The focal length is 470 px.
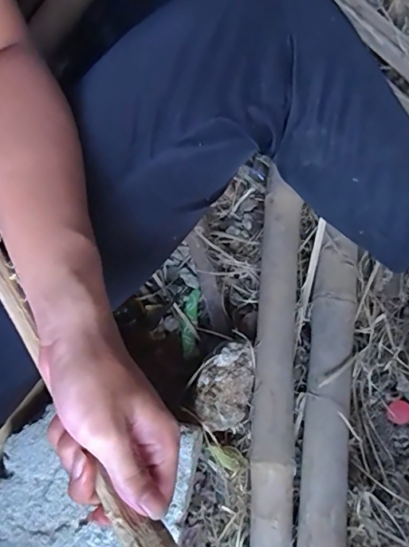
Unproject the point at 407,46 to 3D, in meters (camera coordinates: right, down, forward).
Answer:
(0.285, -0.316, 0.664)

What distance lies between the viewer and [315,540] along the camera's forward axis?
46.8 cm

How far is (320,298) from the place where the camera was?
0.561 meters

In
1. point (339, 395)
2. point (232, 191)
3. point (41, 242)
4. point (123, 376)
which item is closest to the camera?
point (123, 376)

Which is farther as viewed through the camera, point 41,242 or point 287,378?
point 287,378

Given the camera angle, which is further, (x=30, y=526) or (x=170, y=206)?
(x=30, y=526)

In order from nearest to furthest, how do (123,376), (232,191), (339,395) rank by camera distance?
(123,376)
(339,395)
(232,191)

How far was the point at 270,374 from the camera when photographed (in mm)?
545

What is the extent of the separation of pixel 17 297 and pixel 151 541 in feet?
0.634

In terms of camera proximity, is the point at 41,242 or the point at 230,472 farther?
the point at 230,472

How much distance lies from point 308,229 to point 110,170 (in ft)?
1.106

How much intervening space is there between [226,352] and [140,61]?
0.312 meters

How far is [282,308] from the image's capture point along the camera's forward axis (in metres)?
0.568

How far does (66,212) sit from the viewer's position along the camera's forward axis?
318 mm

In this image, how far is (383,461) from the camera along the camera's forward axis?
560mm

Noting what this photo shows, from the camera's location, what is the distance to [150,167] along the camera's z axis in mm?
376

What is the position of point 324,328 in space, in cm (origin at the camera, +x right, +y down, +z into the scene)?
(14.2, 6.6, 54.5)

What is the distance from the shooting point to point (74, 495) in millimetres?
269

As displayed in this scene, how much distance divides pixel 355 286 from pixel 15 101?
42.2cm

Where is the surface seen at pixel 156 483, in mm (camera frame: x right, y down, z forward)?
(-29, 127, 275)

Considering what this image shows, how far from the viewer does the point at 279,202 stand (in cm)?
60.6

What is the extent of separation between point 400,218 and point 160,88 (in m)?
0.262

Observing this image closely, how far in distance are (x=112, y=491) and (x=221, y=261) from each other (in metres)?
0.393
